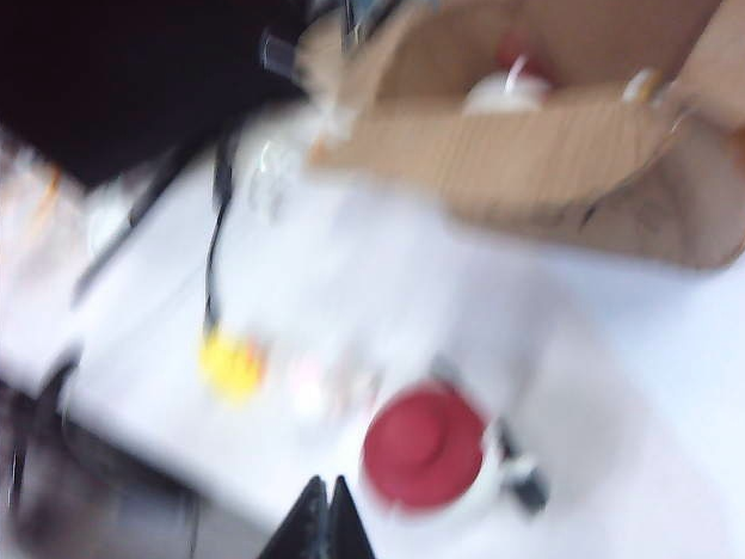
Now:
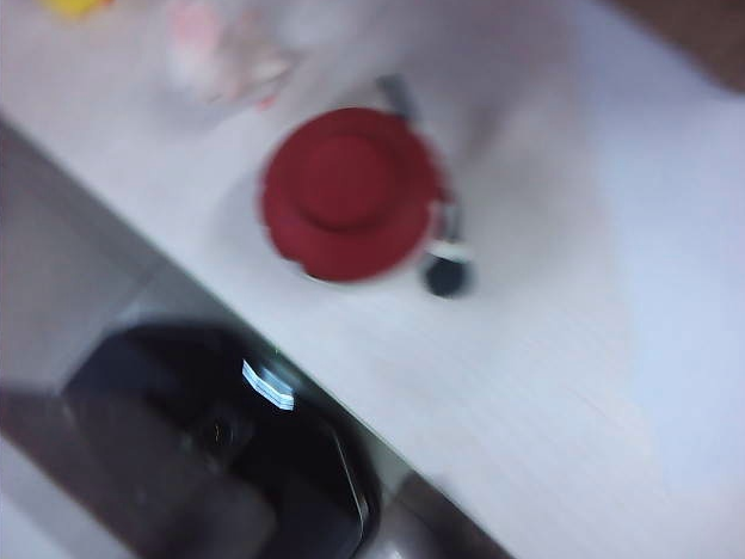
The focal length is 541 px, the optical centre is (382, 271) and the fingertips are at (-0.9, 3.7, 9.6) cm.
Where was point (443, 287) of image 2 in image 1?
[533, 504]
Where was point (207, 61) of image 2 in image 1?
[318, 392]
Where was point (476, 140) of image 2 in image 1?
[522, 386]
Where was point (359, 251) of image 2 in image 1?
[438, 477]
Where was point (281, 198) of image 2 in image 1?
[376, 460]
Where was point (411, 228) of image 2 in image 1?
[470, 450]
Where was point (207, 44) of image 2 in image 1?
[316, 381]
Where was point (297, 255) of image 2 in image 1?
[397, 494]
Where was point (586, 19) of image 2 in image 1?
[568, 270]
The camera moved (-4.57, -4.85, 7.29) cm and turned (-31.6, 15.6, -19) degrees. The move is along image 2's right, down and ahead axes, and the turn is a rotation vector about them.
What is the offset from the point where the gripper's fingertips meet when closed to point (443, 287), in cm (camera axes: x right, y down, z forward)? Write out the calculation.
In image 1: (533, 504)
Lens distortion: small
With the camera's turn undone = (533, 504) rotated by (31.6, -15.6, 19) degrees = (348, 203)
Parallax in x = 348 − 443 = -95 px
Pixels from centre = 348 − 382 = -34 px
Depth = (focal length × move right − pixels from centre × move ahead) ÷ parallax = (541 × (-4.57) − (-34) × 7.29) ÷ (-95) = (-2472.37 − (-247.86)) ÷ (-95) = -2224.51 ÷ (-95) = 23.4 cm
Right of the camera = (x − centre x) × depth ÷ focal length = (443 − 382) × 23.4 ÷ 541 = 2.6 cm
Down from the camera = (y − centre y) × depth ÷ focal length = (287 − 271) × 23.4 ÷ 541 = 0.7 cm
From the fingertips = (right, down, depth) − fingertips = (2.6, 0.7, 23.4) − (-0.9, 3.7, 9.6) = (3.5, -3.0, 13.8) cm
Between the fingers? no
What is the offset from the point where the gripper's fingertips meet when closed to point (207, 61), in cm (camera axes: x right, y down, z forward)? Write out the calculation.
In image 1: (318, 392)
Lens distortion: small
With the camera's turn undone = (318, 392) rotated by (31.6, -15.6, 19) degrees = (164, 26)
Parallax in x = 164 − 207 = -43 px
Pixels from centre = 164 − 382 = -218 px
Depth = (focal length × move right − pixels from centre × move ahead) ÷ parallax = (541 × (-4.57) − (-218) × 7.29) ÷ (-43) = (-2472.37 − (-1589.22)) ÷ (-43) = -883.15 ÷ (-43) = 20.5 cm
Right of the camera = (x − centre x) × depth ÷ focal length = (207 − 382) × 20.5 ÷ 541 = -6.6 cm
Down from the camera = (y − centre y) × depth ÷ focal length = (61 − 271) × 20.5 ÷ 541 = -8.0 cm
From the fingertips = (right, down, depth) − fingertips = (-6.6, -8.0, 20.5) − (-0.9, 3.7, 9.6) = (-5.7, -11.7, 10.9) cm
Between the fingers? no
